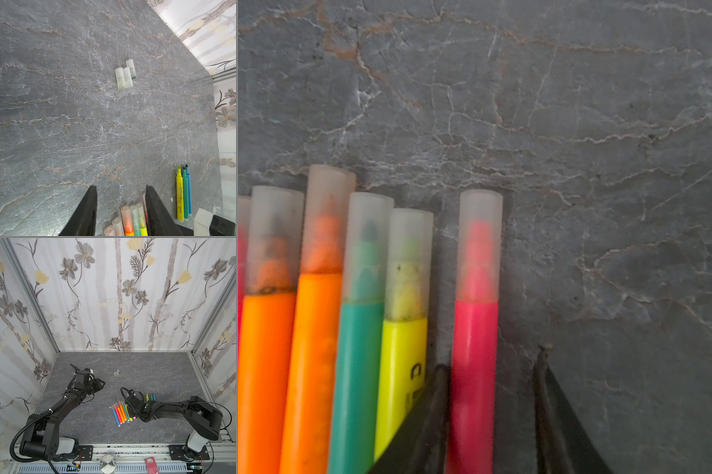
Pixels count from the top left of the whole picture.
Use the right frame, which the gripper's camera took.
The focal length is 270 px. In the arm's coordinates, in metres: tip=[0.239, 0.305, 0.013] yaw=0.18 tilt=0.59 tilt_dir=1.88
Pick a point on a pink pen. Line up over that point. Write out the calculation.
Pink pen: at (474, 370)
Where the gripper would land: (485, 380)
Gap right in the image ≈ -0.003 m
Gap up in the image ≈ 0.006 m
Image right, in the arm's axes = (cos(yaw), sin(yaw)) = (cos(0.18), sin(0.18)) = (0.984, 0.179)
Image up, in the arm's axes = (-sin(yaw), cos(yaw)) = (-0.179, 0.984)
Move = gap right · image right + gap up · image up = -0.003 · (0.984, 0.179) + 0.006 · (-0.179, 0.984) = (-0.004, 0.005) m
Target = tip + move = (0.239, 0.305) + (-0.004, 0.005) = (0.235, 0.310) m
Length of the move = √((-0.004)² + 0.005²) = 0.006 m
Lined up already (within 0.02 m)? 0.006 < 0.02, so yes
